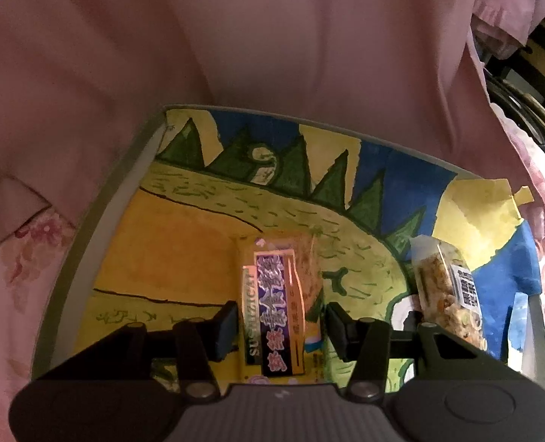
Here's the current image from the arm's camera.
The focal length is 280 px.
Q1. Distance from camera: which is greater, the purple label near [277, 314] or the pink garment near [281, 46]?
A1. the pink garment

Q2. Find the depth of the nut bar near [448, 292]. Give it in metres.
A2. approx. 0.152m

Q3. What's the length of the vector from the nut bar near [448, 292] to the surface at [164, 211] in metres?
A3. approx. 0.208m

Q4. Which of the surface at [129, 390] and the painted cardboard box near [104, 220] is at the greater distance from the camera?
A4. the painted cardboard box near [104, 220]

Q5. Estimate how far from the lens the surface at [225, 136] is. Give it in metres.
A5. approx. 0.231m

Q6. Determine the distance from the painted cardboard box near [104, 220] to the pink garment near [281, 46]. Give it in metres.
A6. approx. 0.197m

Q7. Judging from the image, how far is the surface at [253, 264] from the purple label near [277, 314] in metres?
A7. approx. 0.036m

